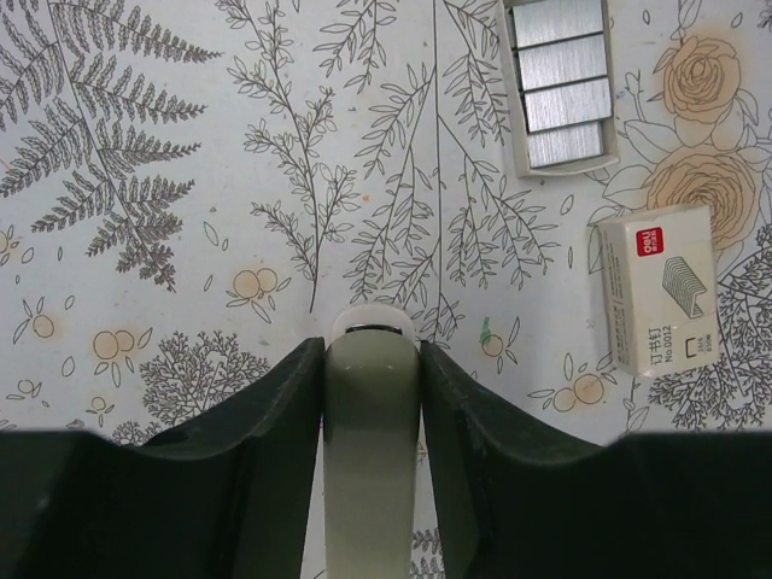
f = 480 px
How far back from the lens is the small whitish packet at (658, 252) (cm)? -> Approximately 15.1 cm.
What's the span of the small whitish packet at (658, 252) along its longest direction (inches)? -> Approximately 2.2 in.
